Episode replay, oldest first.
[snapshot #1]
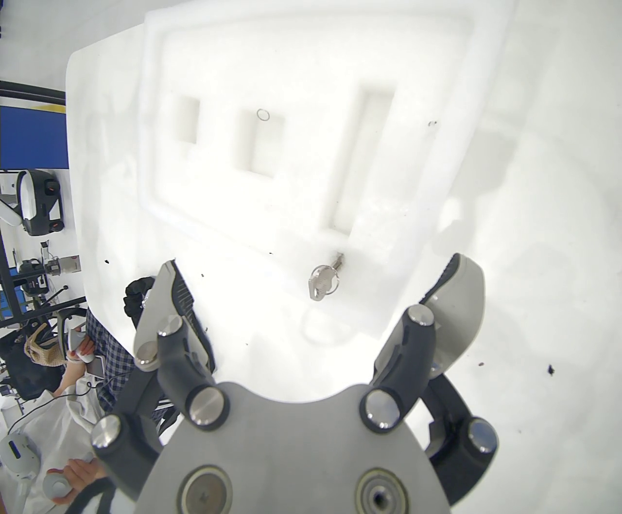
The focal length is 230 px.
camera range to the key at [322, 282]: 16.4 centimeters
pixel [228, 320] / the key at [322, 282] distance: 19.3 centimeters
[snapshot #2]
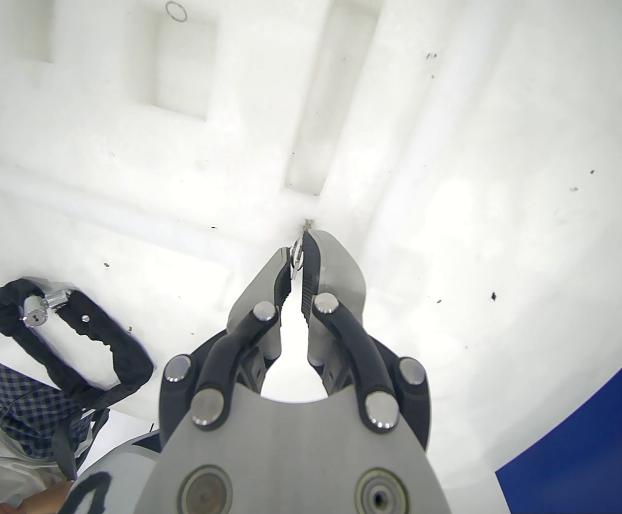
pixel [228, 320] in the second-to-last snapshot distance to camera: 30.3 centimeters
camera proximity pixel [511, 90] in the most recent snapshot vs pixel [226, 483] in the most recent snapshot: pixel [226, 483] in the most recent snapshot
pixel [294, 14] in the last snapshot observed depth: 10.7 centimeters
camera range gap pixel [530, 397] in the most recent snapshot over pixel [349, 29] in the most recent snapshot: 12.4 centimeters
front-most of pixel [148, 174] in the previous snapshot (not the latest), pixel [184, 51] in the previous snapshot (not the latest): pixel [184, 51] in the previous snapshot (not the latest)
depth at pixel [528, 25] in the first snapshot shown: 11.4 centimeters
